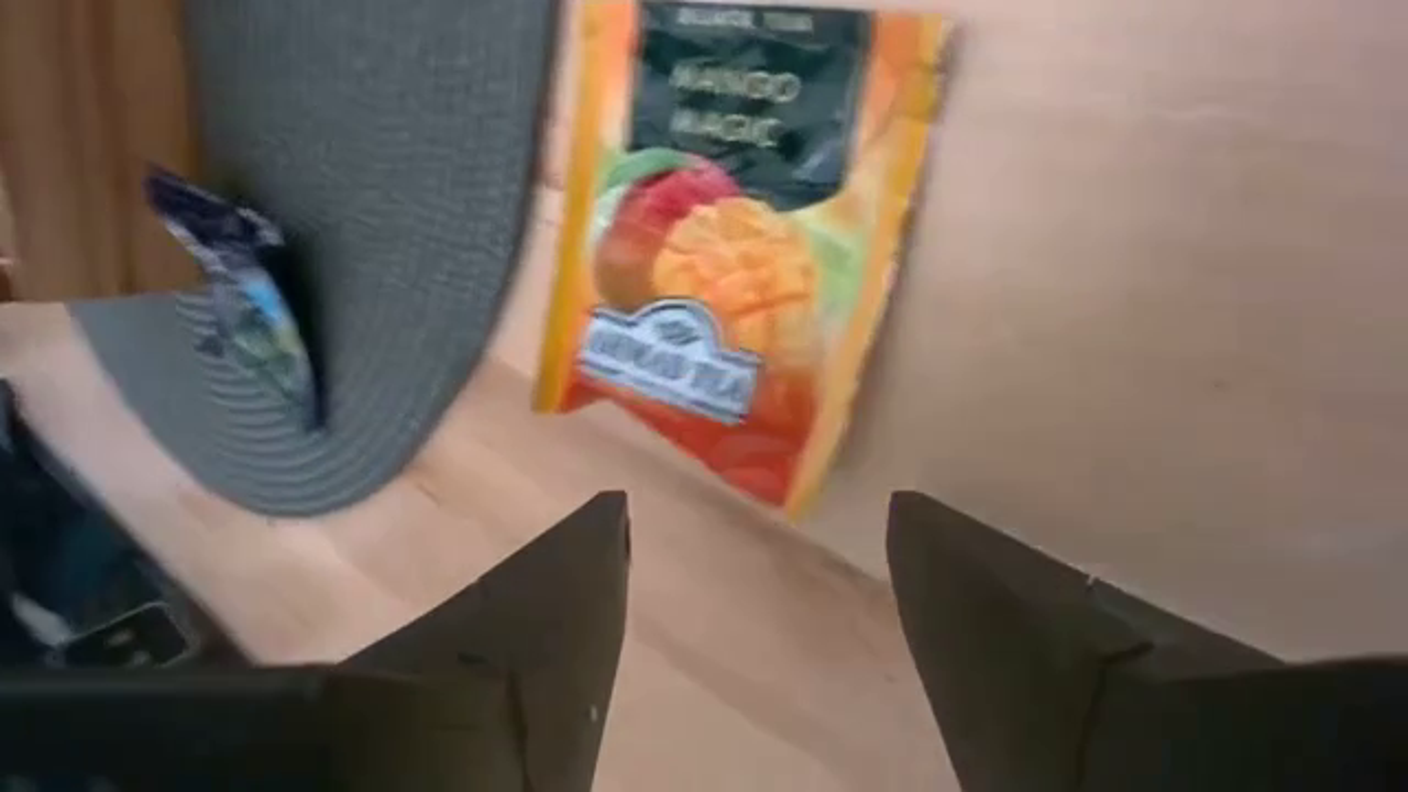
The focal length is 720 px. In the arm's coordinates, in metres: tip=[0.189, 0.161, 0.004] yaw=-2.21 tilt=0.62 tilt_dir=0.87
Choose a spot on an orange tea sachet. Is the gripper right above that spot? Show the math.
Orange tea sachet: pixel (755, 106)
Going straight down, the gripper lands at: (792, 501)
Offset right in the image ≈ -0.015 m
Offset up in the image ≈ 0.060 m
Image right, in the arm's axes = (cos(yaw), sin(yaw)) = (cos(-2.21), sin(-2.21)) = (-0.597, -0.803)
Image up, in the arm's axes = (-sin(yaw), cos(yaw)) = (0.803, -0.597)
Move = offset right × image right + offset up × image up = -0.015 × (-0.597, -0.803) + 0.060 × (0.803, -0.597) = (0.057, -0.024) m
Goal = tip + move = (0.189, 0.161) + (0.057, -0.024) = (0.246, 0.137) m
Length of the move = √(0.057² + (-0.024)²) = 0.062 m
Lined up (within 0.02 m)? 0.062 ≥ 0.02, so no
